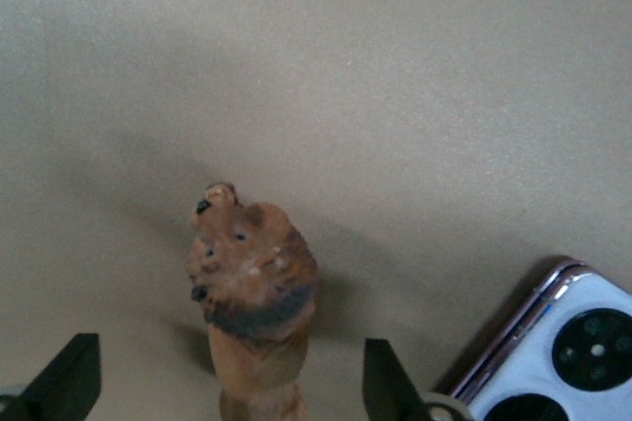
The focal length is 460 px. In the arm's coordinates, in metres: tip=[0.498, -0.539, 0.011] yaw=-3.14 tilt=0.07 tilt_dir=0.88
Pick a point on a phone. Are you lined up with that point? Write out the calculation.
Phone: at (552, 360)
Spot straight below the gripper: (232, 366)
Error right in the image ≈ 0.111 m
Error up in the image ≈ 0.004 m
Image right, in the arm's axes = (cos(yaw), sin(yaw)) = (cos(-3.14), sin(-3.14)) = (-1.000, -0.002)
Image up, in the arm's axes = (-sin(yaw), cos(yaw)) = (0.002, -1.000)
Move = error right × image right + error up × image up = 0.111 × (-1.000, -0.002) + 0.004 × (0.002, -1.000) = (-0.111, -0.004) m
Goal = tip + move = (0.498, -0.539) + (-0.111, -0.004) = (0.387, -0.543) m
Length of the move = √((-0.111)² + (-0.004)²) = 0.111 m
Lined up (within 0.02 m)? 0.111 ≥ 0.02, so no
